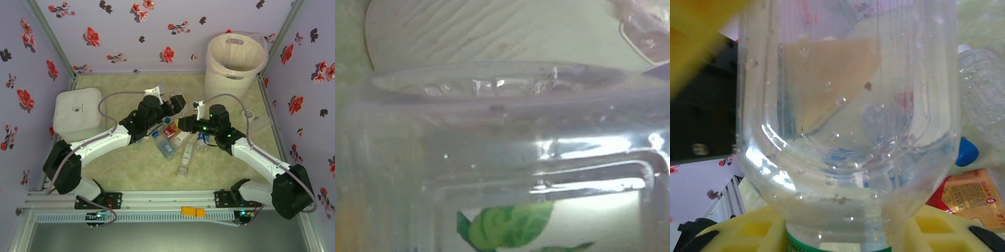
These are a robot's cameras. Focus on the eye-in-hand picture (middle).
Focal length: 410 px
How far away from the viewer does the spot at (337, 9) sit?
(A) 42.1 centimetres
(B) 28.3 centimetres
A

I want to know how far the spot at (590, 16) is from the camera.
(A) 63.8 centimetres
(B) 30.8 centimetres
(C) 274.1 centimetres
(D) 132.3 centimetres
B

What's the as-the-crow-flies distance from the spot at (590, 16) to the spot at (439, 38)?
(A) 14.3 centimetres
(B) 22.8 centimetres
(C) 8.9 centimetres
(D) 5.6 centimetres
A

